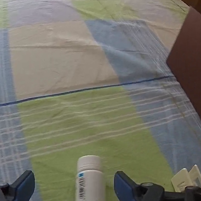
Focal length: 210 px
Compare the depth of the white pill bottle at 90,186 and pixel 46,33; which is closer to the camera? The white pill bottle at 90,186 is closer to the camera.
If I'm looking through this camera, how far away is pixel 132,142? Roughly 9.2 inches from the viewpoint.
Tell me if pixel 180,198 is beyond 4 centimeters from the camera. Yes.
